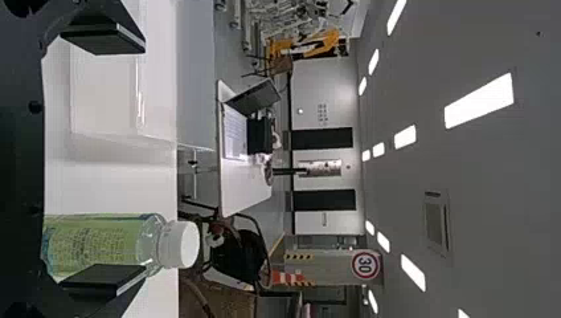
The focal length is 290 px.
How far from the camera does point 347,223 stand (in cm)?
678.8

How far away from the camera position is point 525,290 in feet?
7.359

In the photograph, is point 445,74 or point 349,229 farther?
point 349,229

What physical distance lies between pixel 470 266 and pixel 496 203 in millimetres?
854

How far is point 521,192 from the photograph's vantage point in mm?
2256

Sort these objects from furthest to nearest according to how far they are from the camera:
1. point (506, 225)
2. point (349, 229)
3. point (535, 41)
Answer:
point (349, 229), point (506, 225), point (535, 41)

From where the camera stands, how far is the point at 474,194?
2915 millimetres

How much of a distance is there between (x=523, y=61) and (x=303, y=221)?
5311 mm

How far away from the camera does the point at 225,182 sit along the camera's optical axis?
1233 mm

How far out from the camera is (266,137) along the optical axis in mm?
1579

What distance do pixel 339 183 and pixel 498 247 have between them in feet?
14.144

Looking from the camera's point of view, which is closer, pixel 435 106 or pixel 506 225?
pixel 506 225

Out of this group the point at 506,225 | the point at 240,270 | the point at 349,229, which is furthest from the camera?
the point at 349,229

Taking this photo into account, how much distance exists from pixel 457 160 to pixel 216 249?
284.1 centimetres

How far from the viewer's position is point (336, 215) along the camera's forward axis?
6.802 m

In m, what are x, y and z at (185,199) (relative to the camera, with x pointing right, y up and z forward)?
(-0.810, -0.342, 2.361)

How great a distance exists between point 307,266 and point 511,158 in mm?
3491

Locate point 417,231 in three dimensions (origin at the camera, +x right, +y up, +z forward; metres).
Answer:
(2.010, -1.108, 4.320)

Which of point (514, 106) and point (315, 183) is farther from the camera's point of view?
point (315, 183)

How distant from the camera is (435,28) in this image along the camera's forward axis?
3.644m

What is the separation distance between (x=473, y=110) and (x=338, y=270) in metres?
3.246

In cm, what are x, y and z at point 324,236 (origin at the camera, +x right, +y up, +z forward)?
(95.6, -186.0, 679.4)

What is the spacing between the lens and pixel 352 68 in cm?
691.4
